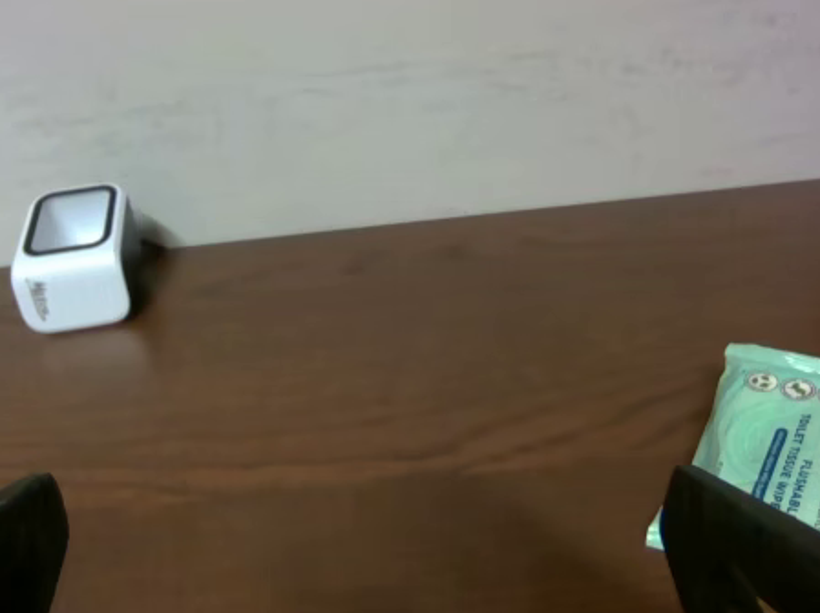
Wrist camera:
Are my fingertips within 44 cm of the wipes pack at <813, 418>?
[A] Yes [B] No
Answer:
A
